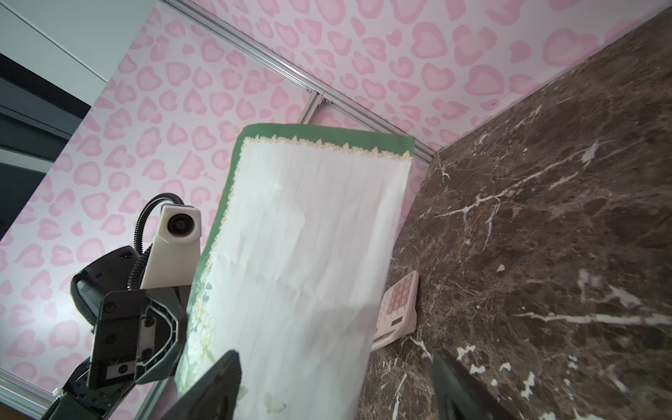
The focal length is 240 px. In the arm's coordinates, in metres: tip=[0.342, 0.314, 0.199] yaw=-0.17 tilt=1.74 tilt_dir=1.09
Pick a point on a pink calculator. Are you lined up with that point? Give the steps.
Pink calculator: pixel (397, 315)
Where the gripper would land, going straight down: below the image
Error right in the image ~ -0.079 m
Error up in the image ~ 0.292 m
Image right, in the arm's axes = (cos(yaw), sin(yaw)) = (cos(-0.17), sin(-0.17)) = (0.986, -0.169)
Image up, in the arm's axes = (-sin(yaw), cos(yaw)) = (0.169, 0.986)
Move = error right * image right + error up * image up = -0.079 * (0.986, -0.169) + 0.292 * (0.169, 0.986) = (-0.029, 0.301) m
New position = tip + move = (0.342, 0.314) + (-0.029, 0.301) = (0.313, 0.615) m
Length of the move = sqrt((-0.029)**2 + 0.301**2) = 0.302 m
Lined up (within 0.02 m)? 0.302 >= 0.02, so no
